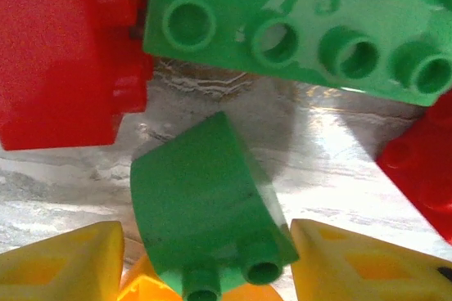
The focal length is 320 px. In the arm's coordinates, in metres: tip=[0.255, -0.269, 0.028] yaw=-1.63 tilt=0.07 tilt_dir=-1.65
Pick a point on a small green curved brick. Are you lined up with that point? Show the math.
Small green curved brick: pixel (211, 222)
Spot straight below the gripper: (205, 238)
Offset right in the image ≈ 0.001 m
Offset up in the image ≈ 0.018 m
Image right, in the arm's axes = (cos(yaw), sin(yaw)) = (cos(-1.63), sin(-1.63)) = (-0.059, -0.998)
Image up, in the arm's axes = (-sin(yaw), cos(yaw)) = (0.998, -0.059)
Move = offset right × image right + offset up × image up = 0.001 × (-0.059, -0.998) + 0.018 × (0.998, -0.059) = (0.018, -0.002) m
New position = tip + move = (0.255, -0.269) + (0.018, -0.002) = (0.273, -0.271) m
Length of the move = √(0.018² + (-0.002)²) = 0.018 m
Lined up (within 0.02 m)? 0.018 < 0.02, so yes
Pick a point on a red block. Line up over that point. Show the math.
Red block: pixel (44, 14)
Spot straight below the gripper: (205, 238)
Offset right in the image ≈ -0.024 m
Offset up in the image ≈ 0.066 m
Image right, in the arm's axes = (cos(yaw), sin(yaw)) = (cos(-1.63), sin(-1.63)) = (-0.059, -0.998)
Image up, in the arm's axes = (-sin(yaw), cos(yaw)) = (0.998, -0.059)
Move = offset right × image right + offset up × image up = -0.024 × (-0.059, -0.998) + 0.066 × (0.998, -0.059) = (0.067, 0.020) m
New position = tip + move = (0.255, -0.269) + (0.067, 0.020) = (0.322, -0.249) m
Length of the move = √(0.067² + 0.020²) = 0.070 m
Lined up to begin with (within 0.02 m)? 0.070 ≥ 0.02, so no
